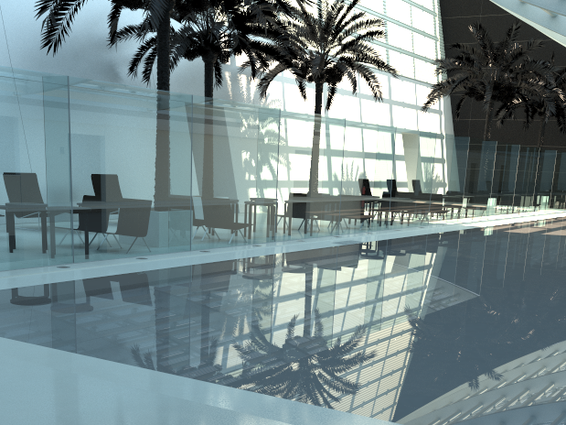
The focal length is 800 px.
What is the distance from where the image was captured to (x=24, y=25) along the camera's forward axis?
20.1m

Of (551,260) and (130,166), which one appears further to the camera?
(551,260)

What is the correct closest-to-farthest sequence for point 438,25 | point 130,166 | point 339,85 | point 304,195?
point 130,166 → point 304,195 → point 339,85 → point 438,25

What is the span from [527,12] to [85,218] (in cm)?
1572

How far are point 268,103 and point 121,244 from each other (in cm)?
1641

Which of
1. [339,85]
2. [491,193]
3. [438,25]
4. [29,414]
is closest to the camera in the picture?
[29,414]

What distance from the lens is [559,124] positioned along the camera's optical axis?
131ft

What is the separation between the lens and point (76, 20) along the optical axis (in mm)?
21587

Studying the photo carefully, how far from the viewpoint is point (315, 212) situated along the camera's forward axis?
18376mm

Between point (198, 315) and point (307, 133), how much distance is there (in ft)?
31.7

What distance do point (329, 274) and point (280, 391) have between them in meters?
6.84

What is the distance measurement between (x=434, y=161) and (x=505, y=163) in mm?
6873

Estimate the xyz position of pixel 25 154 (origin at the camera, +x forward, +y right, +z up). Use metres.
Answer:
(11.36, -3.53, 0.76)

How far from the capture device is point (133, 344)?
712 centimetres

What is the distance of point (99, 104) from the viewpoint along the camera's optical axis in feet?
41.1

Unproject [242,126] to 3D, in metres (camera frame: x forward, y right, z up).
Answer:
(15.76, -0.76, 1.55)

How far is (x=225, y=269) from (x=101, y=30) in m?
11.8

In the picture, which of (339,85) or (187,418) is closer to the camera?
(187,418)

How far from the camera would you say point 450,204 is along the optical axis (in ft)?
84.1

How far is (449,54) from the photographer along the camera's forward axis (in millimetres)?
44316

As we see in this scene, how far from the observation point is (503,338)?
813 centimetres

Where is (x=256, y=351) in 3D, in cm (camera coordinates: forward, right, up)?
(707, -24, -122)
